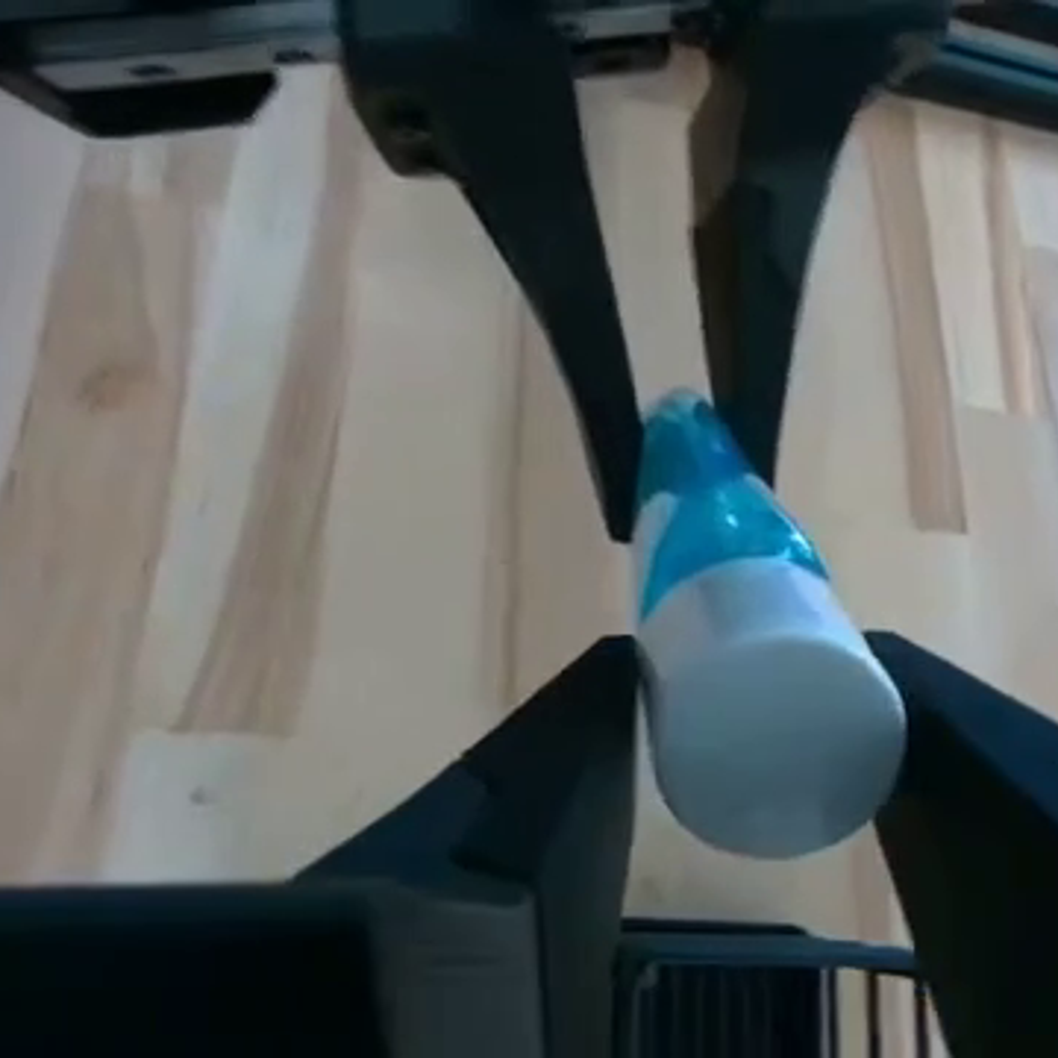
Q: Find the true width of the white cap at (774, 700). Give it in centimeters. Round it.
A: 2 centimeters
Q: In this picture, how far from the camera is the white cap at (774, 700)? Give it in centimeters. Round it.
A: 9 centimeters
